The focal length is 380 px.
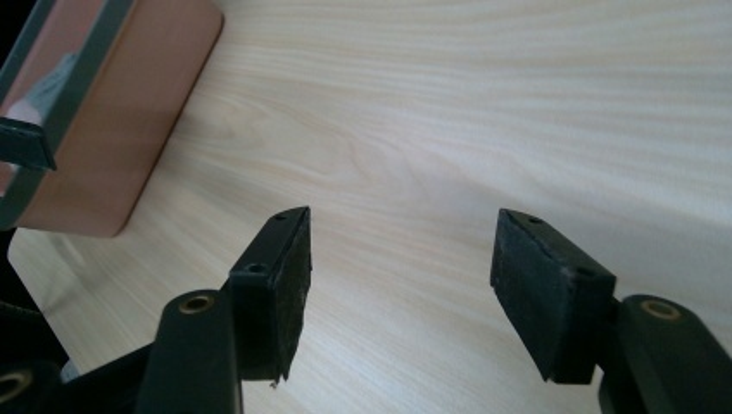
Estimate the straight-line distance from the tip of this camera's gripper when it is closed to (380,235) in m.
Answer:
0.093

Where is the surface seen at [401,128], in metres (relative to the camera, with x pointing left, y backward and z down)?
(-0.021, -0.218, -0.045)

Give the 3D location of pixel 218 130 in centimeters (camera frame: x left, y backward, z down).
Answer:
(12.4, -31.5, -6.5)

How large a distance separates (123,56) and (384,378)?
310mm

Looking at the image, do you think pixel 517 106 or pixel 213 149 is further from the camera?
pixel 213 149

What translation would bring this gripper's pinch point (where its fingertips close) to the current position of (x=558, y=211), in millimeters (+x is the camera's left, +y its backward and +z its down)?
(-75, -50, -5)

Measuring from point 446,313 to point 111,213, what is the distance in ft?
1.012

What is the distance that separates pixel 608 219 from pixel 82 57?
1.156ft

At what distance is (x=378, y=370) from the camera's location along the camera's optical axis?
183 mm

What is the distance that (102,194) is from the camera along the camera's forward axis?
12.55 inches

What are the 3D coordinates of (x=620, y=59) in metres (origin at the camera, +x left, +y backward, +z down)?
(-0.114, -0.166, -0.066)

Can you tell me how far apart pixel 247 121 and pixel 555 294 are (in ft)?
0.895

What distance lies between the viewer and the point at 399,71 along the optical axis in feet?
0.758

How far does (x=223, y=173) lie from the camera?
29.4 cm

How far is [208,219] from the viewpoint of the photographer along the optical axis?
288 millimetres

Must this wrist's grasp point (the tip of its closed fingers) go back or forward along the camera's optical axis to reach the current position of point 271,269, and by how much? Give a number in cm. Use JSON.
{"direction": "back", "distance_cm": 4.1}

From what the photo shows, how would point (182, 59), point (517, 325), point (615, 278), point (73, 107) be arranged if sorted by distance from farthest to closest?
point (182, 59), point (73, 107), point (517, 325), point (615, 278)

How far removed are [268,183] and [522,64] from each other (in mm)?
174

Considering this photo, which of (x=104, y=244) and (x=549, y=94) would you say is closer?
(x=549, y=94)

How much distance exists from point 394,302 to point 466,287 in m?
0.038

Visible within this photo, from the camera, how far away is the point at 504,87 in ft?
0.628

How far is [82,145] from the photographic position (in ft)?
0.966

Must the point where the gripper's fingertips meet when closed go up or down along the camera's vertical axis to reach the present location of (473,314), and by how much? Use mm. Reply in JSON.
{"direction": "down", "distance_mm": 42}

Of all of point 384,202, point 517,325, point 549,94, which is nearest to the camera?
point 517,325

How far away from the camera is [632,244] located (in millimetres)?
145

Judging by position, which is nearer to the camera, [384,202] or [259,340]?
[259,340]

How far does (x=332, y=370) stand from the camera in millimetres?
197
